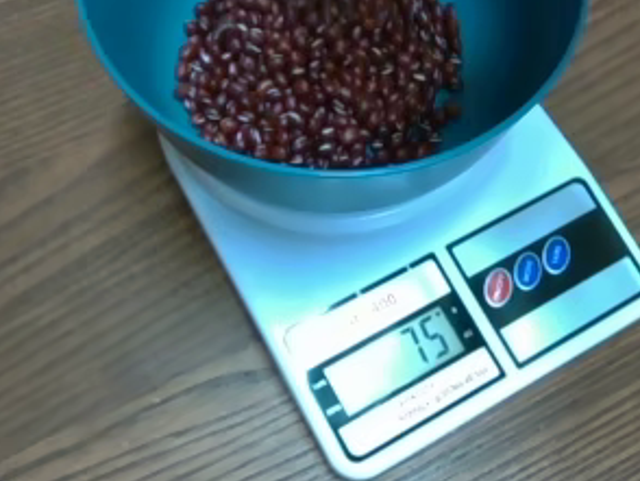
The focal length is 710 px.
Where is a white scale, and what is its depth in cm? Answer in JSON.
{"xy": [425, 301], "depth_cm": 27.4}
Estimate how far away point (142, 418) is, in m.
0.271
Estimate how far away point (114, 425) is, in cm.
27.0
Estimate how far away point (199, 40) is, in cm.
27.9
